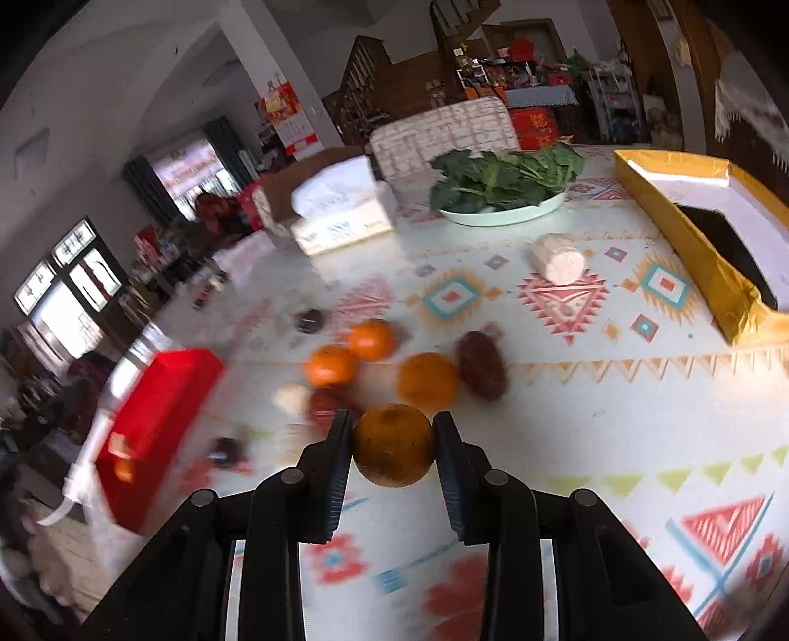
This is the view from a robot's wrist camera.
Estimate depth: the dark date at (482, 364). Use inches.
6.3
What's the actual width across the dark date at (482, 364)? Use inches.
1.1
